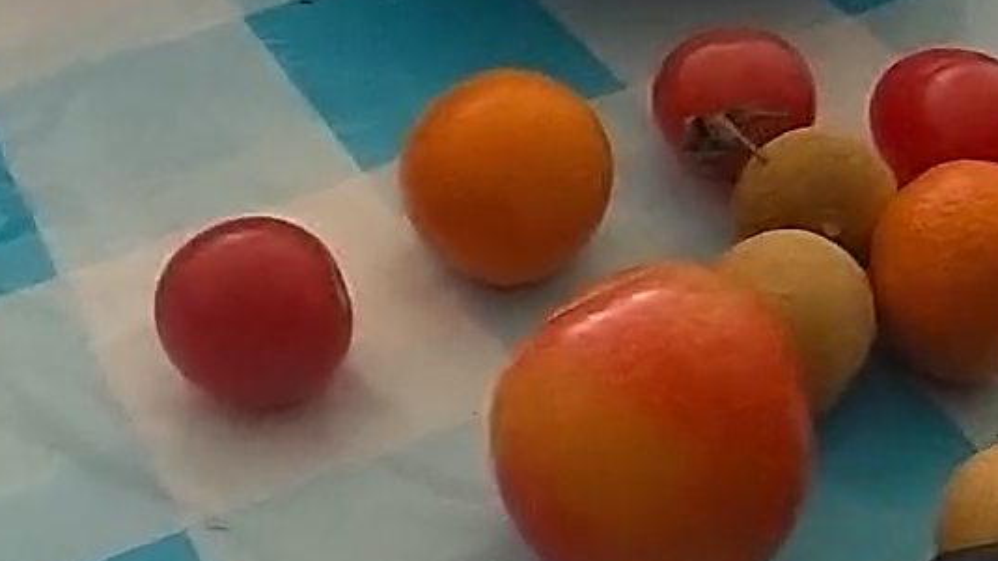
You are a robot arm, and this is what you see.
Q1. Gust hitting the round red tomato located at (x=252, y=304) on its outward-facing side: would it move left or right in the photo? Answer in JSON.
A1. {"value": "right"}

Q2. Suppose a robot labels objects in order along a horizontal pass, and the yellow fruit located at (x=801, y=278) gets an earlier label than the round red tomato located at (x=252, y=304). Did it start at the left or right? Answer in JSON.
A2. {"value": "right"}

